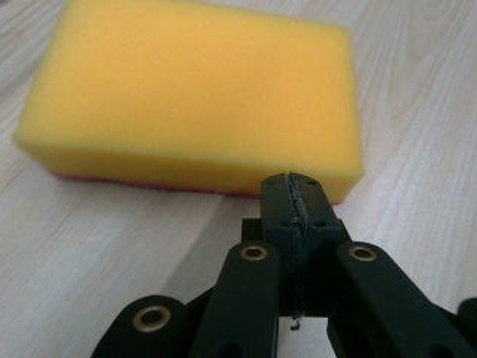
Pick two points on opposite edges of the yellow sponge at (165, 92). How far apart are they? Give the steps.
Actual size ≈ 11.2 cm
Endpoints: (36, 79), (356, 113)
Size in the image = √((356 - 36)² + (113 - 79)²) = 322 px
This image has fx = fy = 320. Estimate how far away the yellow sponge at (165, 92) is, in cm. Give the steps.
Depth = focal length × actual size / size in the image = 320 × 11.2 / 322 = 11.1 cm
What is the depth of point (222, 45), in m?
0.125
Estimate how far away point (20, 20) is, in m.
0.147
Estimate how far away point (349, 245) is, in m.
0.074
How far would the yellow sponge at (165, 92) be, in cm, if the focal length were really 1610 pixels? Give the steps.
Depth = focal length × actual size / size in the image = 1610 × 11.2 / 322 = 56.0 cm
